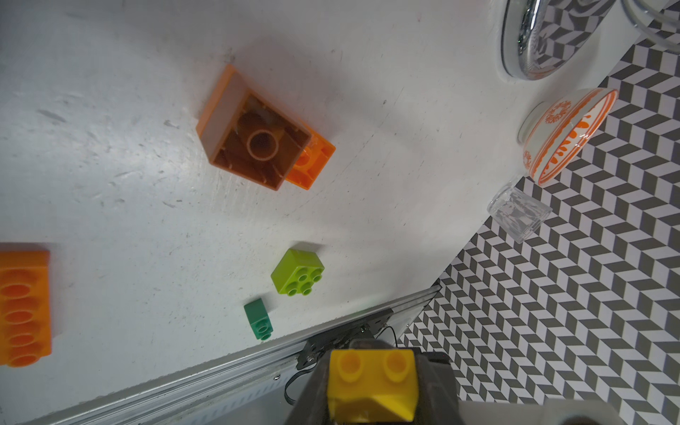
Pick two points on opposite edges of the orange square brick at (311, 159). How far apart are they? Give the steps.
Real span: about 3.4 cm
Edges: (299, 186), (322, 136)
Span in pixels = sqrt((322 - 299)^2 + (186 - 136)^2) = 55 px
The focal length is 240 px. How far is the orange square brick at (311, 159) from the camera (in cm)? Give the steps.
Depth = focal length * real span / span in pixels = 240 * 3.4 / 55 = 14.8 cm
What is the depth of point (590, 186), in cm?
46.0
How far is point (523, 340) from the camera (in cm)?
58.5
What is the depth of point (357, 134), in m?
0.172
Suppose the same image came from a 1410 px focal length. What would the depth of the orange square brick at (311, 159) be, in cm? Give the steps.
Depth = focal length * real span / span in pixels = 1410 * 3.4 / 55 = 87.2 cm
